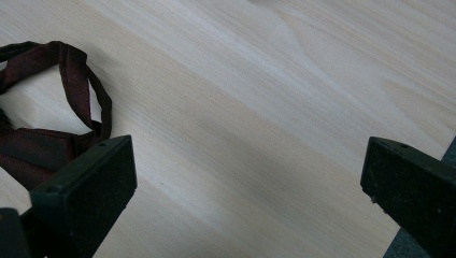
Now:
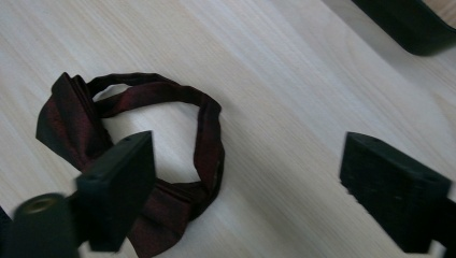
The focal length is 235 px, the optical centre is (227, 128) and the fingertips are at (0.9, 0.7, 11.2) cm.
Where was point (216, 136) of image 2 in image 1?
[82, 76]
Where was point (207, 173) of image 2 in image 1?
[83, 112]
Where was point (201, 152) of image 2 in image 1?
[72, 94]
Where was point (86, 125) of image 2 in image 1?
out of view
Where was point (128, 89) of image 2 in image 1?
[9, 62]
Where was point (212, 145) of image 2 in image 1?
[80, 85]
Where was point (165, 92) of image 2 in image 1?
[43, 58]
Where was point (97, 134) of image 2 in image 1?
out of view
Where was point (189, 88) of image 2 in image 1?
[54, 43]
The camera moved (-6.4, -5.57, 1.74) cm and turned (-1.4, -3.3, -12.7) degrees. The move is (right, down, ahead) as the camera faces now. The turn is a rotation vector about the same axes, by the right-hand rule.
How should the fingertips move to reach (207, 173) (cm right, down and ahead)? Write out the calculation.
Same point in image 1: (83, 112)
Lens distortion: small
Without the rotation = (83, 112) rotated by (1.4, 3.3, 12.7) degrees = (108, 78)
Parallax in x = 108 − 207 = -99 px
Pixels from centre = 108 − 227 = -119 px
Depth = (focal length × move right − pixels from centre × move ahead) / parallax = (235 × (-6.4) − (-119) × 1.74) / (-99) = (-1504 − (-207.06)) / (-99) = -1296.94 / (-99) = 13.1 cm
Right of the camera = (x − centre x) × depth / focal length = (207 − 227) × 13.1 / 235 = -1.1 cm
Down from the camera = (y − centre y) × depth / focal length = (173 − 128) × 13.1 / 235 = 2.5 cm
From the fingertips = (right, down, depth) − fingertips = (-1.1, 2.5, 13.1) − (0.9, 0.7, 11.2) = (-2.0, 1.8, 1.9) cm
Between the fingers? no
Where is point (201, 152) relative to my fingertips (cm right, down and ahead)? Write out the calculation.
Same point in image 1: (72, 94)
Lens distortion: small
Without the rotation = (72, 94) rotated by (1.4, 3.3, 12.7) degrees = (101, 59)
Parallax in x = 101 − 201 = -100 px
Pixels from centre = 101 − 227 = -126 px
Depth = (focal length × move right − pixels from centre × move ahead) / parallax = (235 × (-6.4) − (-126) × 1.74) / (-100) = (-1504 − (-219.24)) / (-100) = -1284.76 / (-100) = 12.8 cm
Right of the camera = (x − centre x) × depth / focal length = (201 − 227) × 12.8 / 235 = -1.4 cm
Down from the camera = (y − centre y) × depth / focal length = (152 − 128) × 12.8 / 235 = 1.3 cm
From the fingertips = (right, down, depth) − fingertips = (-1.4, 1.3, 12.8) − (0.9, 0.7, 11.2) = (-2.3, 0.6, 1.6) cm
Between the fingers? maybe
